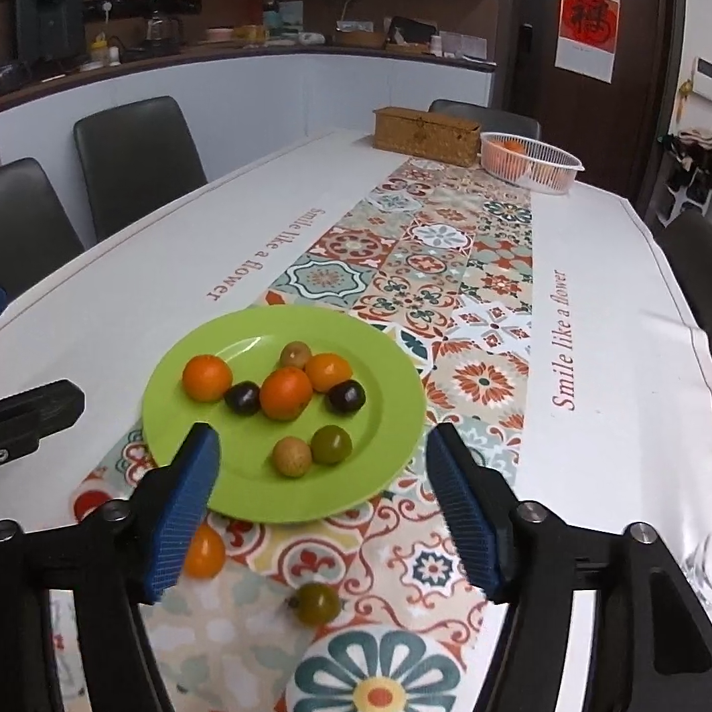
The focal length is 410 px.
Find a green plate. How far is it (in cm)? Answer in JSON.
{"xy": [385, 429], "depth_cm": 28.8}
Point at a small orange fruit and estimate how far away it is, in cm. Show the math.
Location: (207, 375)
Opposite edges: (181, 378), (232, 378)
Size in pixels = 232 - 181 = 51 px
Real size ≈ 3.9 cm
Distance = focal length * real size / size in pixels = 410 * 3.9 / 51 = 31.4 cm
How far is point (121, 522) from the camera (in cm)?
7.2
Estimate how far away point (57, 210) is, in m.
0.74
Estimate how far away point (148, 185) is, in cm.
100.7
